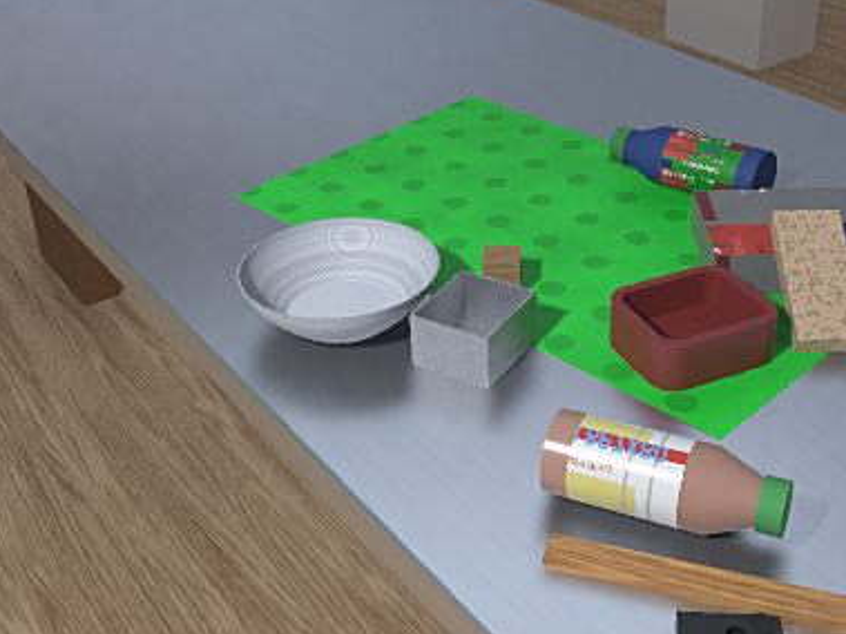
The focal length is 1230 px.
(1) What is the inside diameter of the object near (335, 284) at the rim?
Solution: 0.14m
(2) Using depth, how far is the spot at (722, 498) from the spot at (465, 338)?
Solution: 0.20m
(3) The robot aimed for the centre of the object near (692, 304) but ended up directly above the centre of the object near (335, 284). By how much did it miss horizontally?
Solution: 0.24m
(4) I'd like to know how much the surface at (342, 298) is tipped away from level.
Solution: 0°
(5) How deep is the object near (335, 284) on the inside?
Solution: 0.04m
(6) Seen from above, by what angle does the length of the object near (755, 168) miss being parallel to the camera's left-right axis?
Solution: 39°
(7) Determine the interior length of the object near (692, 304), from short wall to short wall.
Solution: 0.08m
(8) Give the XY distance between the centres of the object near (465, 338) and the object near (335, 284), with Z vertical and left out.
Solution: 0.10m
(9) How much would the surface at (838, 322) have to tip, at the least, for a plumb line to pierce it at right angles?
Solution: 24°
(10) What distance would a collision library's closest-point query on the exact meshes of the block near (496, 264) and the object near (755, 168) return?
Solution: 0.17m
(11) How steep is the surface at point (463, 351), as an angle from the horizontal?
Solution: 90°
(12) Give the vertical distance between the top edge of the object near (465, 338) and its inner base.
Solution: 0.04m
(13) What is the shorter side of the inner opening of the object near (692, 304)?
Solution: 0.06m
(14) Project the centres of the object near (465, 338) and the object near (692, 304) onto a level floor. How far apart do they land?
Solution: 0.14m
